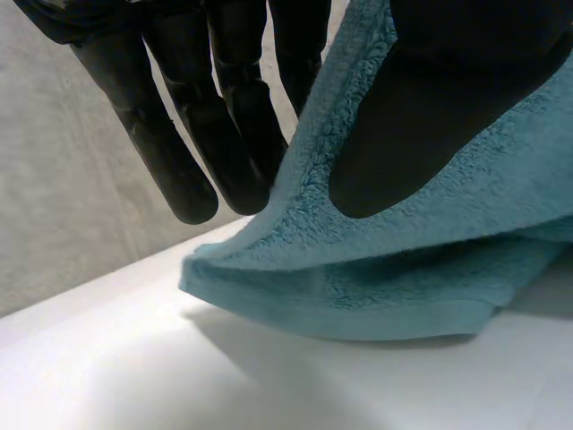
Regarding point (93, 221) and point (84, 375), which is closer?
point (84, 375)

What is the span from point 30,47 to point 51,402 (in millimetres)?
452

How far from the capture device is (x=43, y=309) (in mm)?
457

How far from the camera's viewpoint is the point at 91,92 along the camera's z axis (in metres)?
0.516

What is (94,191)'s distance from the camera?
0.522 m

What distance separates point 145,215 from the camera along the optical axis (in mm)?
566

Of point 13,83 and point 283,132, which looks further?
point 283,132

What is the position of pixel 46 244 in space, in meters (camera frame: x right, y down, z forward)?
(-0.338, 0.037, 0.488)

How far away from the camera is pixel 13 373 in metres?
0.333

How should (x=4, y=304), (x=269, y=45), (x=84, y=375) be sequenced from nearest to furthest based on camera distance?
(x=84, y=375) < (x=4, y=304) < (x=269, y=45)

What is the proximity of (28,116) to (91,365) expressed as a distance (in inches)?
14.10

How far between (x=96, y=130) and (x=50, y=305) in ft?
0.841

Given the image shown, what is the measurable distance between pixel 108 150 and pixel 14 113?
0.120 meters

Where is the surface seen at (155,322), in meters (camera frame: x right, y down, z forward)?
(-0.139, 0.110, 0.368)

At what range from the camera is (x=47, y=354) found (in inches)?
13.84

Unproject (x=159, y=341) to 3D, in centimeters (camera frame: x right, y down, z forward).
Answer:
(-12.1, 11.7, 33.2)

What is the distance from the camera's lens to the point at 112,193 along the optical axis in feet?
1.762

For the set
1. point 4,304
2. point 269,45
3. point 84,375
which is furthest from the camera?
point 269,45

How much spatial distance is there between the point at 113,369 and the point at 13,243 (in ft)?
0.935

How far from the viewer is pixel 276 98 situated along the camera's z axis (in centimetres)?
70.9

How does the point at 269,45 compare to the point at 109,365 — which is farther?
the point at 269,45

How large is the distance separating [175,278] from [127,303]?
0.065 m

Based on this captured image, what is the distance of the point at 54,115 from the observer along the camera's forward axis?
0.490m
